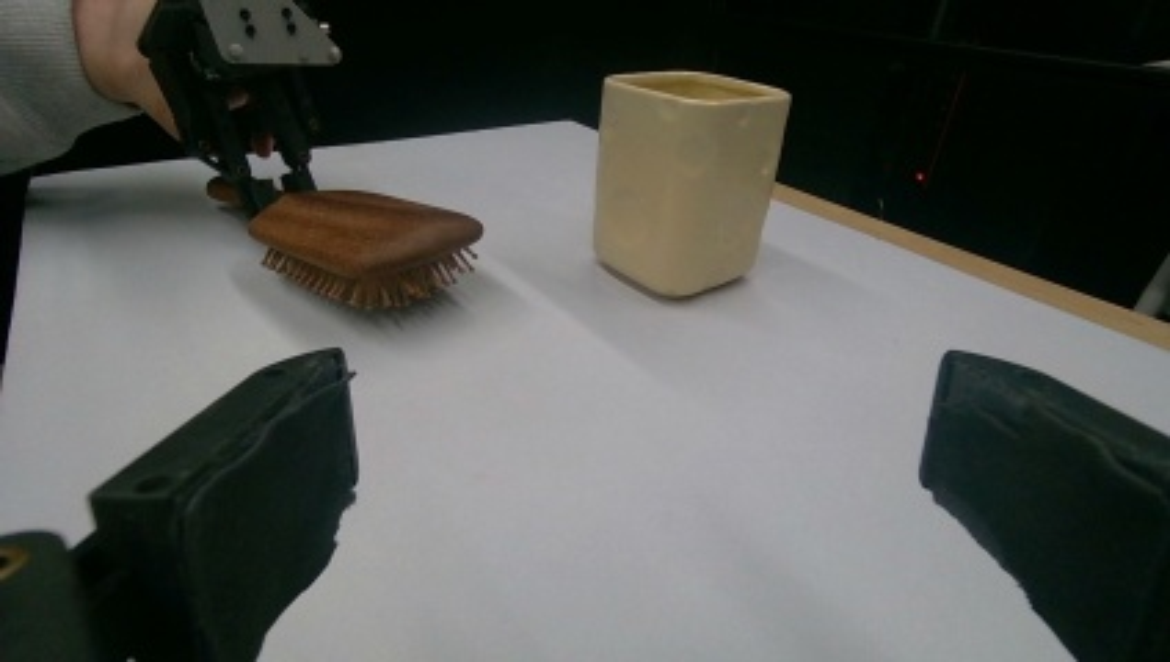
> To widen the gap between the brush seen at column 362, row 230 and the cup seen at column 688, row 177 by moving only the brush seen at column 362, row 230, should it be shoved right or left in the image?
left
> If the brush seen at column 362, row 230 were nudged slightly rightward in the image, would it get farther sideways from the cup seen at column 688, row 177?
no
